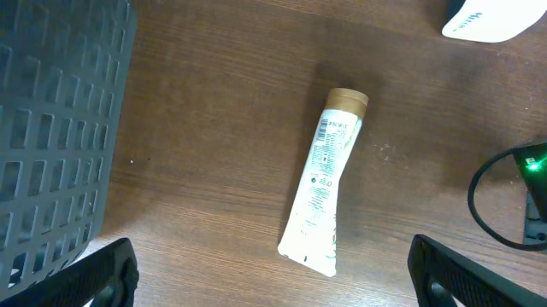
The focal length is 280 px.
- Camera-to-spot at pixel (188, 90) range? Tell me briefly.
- It's roughly 0.355m from the lens.
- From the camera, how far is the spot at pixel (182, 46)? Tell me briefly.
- It's about 0.355m away.
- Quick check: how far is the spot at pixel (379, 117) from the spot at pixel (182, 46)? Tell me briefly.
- That's roughly 0.270m.
